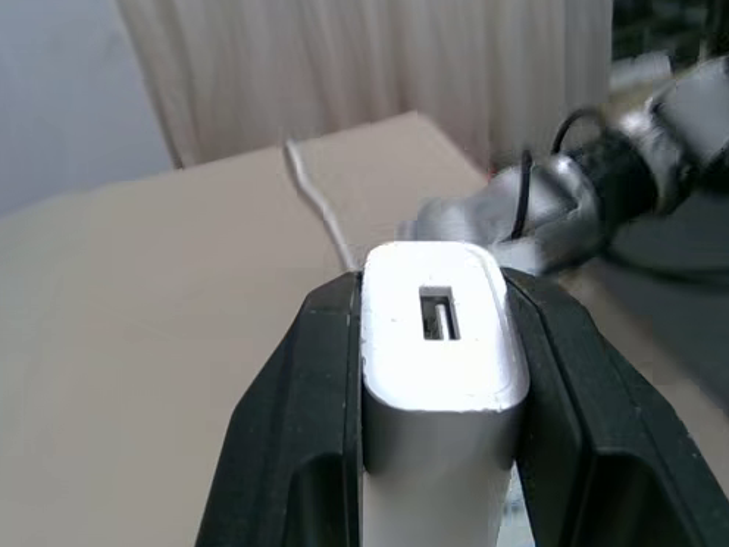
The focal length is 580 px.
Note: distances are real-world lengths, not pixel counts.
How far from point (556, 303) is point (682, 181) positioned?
0.958 ft

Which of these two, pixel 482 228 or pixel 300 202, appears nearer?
pixel 482 228

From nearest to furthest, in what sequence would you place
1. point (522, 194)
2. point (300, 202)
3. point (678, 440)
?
point (678, 440) → point (522, 194) → point (300, 202)

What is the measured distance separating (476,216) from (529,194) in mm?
32

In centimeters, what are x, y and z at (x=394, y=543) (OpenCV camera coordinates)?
(0.5, 4.4, 9.7)

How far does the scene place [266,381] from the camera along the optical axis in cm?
7.1

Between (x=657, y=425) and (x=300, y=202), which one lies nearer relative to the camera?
(x=657, y=425)

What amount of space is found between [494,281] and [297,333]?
1.40 inches

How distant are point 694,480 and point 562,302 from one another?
0.030 meters

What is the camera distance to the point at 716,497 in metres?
0.064

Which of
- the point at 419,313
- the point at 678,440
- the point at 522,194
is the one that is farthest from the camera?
the point at 522,194

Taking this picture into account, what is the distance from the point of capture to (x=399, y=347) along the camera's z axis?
83mm

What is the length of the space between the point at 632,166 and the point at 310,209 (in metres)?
0.293

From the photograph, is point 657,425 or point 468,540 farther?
point 468,540

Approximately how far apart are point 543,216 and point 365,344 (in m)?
0.259

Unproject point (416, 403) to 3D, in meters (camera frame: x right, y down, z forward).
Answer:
(0.007, 0.017, 0.075)

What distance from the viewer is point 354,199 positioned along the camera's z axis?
544mm

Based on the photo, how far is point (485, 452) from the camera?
8.0 centimetres

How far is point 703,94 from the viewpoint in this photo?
317 mm

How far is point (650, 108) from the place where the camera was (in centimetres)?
33.6

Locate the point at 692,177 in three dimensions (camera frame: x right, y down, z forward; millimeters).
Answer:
(187, -55, 323)

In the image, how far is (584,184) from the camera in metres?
0.326

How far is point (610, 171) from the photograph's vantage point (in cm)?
32.6
